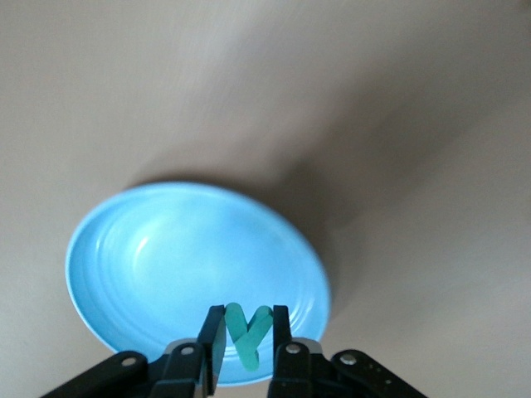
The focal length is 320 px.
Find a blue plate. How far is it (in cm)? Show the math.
Location: (168, 250)
Edges: (67, 282), (314, 252)
Apparent size = sqrt((314 - 67)^2 + (282 - 252)^2) = 249 px
Actual size: about 18.5 cm
Depth = focal length * actual size / apparent size = 320 * 18.5 / 249 = 23.8 cm
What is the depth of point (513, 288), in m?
0.248
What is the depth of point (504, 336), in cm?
27.1
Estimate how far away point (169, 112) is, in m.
0.205
